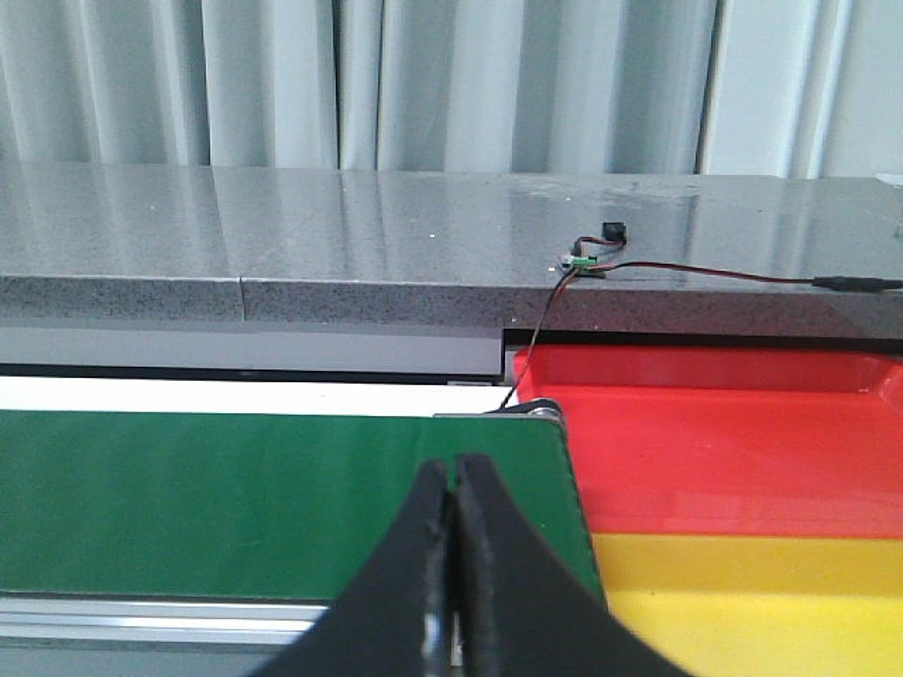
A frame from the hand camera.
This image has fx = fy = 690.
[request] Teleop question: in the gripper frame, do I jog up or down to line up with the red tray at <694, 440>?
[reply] Move the gripper down.
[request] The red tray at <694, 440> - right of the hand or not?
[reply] yes
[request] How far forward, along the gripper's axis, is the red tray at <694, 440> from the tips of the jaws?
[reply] I'd say 36.2 cm.
